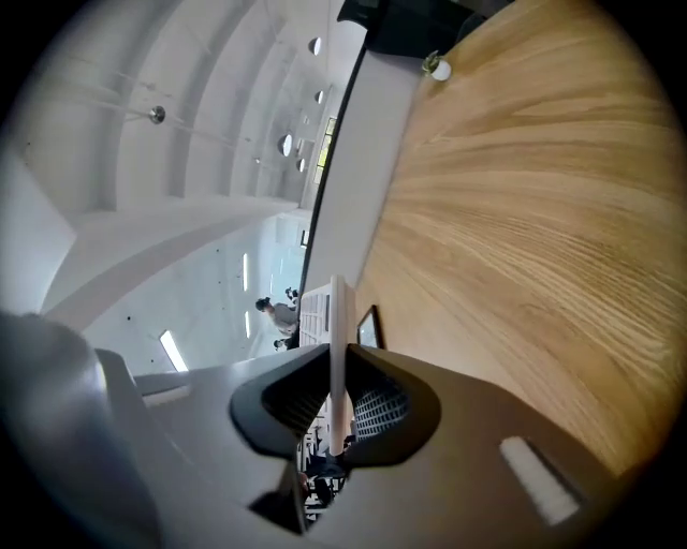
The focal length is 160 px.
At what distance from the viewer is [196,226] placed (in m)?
1.266

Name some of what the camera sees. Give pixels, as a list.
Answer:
- calculator [340, 323]

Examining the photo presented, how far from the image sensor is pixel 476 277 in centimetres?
20.1

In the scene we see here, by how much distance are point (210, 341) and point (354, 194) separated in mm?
5797

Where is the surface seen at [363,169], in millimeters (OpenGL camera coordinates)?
(81, 387, -563)

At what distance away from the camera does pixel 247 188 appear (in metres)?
4.202

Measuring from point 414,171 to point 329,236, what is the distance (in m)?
0.400

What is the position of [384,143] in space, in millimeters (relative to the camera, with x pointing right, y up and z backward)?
(163, 491, -521)

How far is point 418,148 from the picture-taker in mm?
403

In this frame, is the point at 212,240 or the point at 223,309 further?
the point at 223,309

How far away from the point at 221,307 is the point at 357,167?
5773 millimetres

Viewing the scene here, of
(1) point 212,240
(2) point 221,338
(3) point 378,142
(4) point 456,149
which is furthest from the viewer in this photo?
(2) point 221,338

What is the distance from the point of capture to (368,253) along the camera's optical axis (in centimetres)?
69.3

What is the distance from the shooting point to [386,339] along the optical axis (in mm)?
411

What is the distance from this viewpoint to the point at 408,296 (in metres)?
0.365

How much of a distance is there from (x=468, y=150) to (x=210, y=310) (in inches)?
222.14

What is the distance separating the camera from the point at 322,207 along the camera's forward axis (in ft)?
2.026

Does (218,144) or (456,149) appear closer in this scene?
(456,149)
